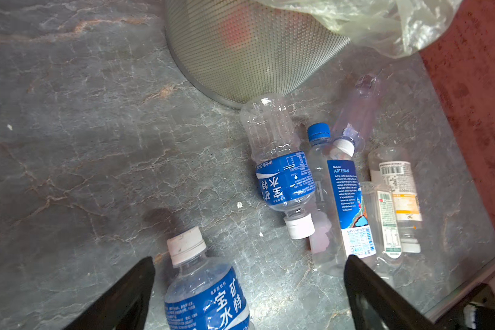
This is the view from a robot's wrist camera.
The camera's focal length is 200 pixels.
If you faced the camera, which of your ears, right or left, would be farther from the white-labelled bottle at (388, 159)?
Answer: right
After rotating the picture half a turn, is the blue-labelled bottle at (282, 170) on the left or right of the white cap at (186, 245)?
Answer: left
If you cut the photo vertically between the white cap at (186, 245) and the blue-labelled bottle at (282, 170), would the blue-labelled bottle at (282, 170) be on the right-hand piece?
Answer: yes
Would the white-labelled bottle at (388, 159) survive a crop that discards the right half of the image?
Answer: no
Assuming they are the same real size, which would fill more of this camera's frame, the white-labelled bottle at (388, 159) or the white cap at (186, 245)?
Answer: the white cap
